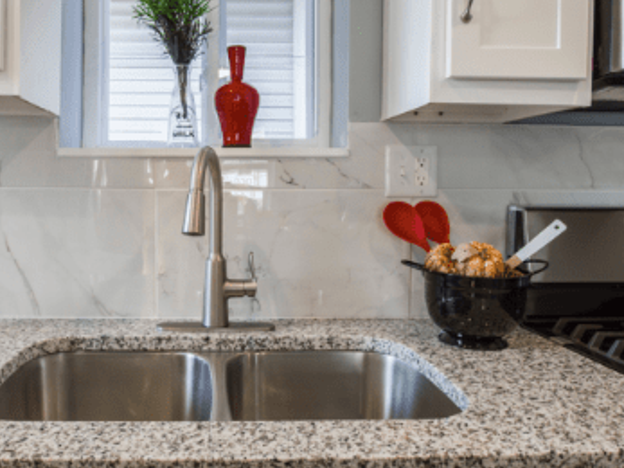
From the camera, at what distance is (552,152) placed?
1.50 m

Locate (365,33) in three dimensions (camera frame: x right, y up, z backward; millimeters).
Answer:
(116, 454, -1407)

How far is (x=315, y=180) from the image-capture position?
54.3 inches

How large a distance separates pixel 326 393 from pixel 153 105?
809 millimetres

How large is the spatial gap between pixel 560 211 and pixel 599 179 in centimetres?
17

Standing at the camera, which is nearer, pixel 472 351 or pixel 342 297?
pixel 472 351

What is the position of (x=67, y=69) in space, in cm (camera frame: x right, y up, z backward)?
(-58, 39, -135)

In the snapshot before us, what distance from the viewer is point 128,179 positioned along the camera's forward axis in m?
1.31

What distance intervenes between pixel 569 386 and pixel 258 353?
0.55 m

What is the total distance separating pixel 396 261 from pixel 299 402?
0.40 meters

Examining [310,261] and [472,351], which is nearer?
[472,351]

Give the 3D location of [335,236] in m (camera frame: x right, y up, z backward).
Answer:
(0.05, -0.01, -1.39)

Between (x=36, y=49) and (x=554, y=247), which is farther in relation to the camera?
(x=554, y=247)

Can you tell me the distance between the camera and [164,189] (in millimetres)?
1321

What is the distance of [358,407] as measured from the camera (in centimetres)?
123

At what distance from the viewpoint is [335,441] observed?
0.73 meters

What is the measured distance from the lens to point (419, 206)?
4.62 ft

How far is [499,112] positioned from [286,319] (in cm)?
65

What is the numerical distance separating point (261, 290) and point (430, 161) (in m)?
0.48

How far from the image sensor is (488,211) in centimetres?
147

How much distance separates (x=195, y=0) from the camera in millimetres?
1358
